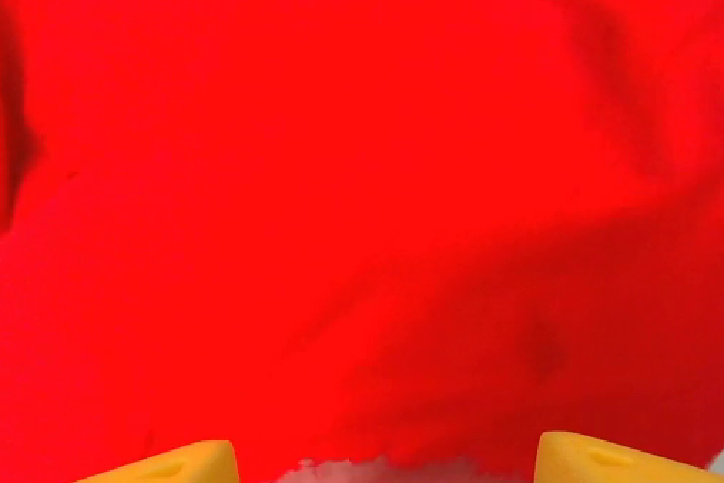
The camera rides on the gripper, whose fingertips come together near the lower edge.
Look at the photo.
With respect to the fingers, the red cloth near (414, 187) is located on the right.
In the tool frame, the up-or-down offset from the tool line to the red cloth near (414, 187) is 0.6 cm up.
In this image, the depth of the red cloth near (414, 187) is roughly 20.6 cm.
